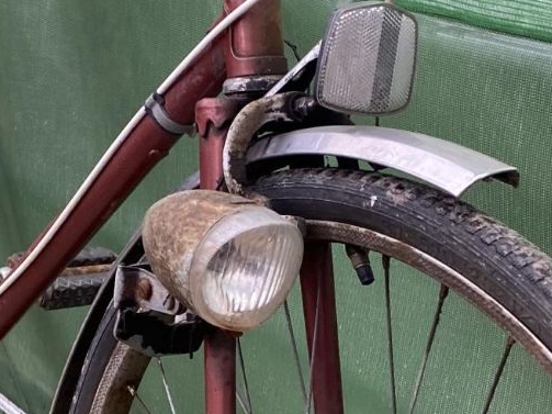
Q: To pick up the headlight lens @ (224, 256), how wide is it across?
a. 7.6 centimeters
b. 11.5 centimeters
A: a.
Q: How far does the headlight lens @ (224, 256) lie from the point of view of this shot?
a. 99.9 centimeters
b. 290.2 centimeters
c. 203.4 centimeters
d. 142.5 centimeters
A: a.
